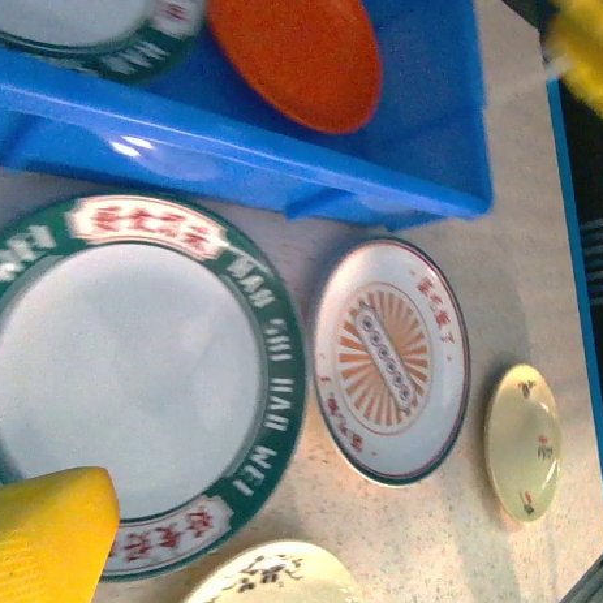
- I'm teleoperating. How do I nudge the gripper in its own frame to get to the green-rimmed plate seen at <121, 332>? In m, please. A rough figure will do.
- 0.12m to the left, then 0.05m down, then 0.14m forward.
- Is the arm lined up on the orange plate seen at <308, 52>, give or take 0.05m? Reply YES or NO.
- NO.
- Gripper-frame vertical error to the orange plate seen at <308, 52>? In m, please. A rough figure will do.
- 0.07m up.
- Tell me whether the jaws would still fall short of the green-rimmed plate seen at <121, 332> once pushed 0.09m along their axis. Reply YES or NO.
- YES.
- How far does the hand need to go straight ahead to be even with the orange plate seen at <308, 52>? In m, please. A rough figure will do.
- 0.32m.
